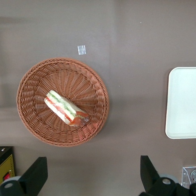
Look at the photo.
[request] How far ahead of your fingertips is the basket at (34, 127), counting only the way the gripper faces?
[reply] 0.359 metres.
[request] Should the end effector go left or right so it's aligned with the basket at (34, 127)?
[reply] Left.
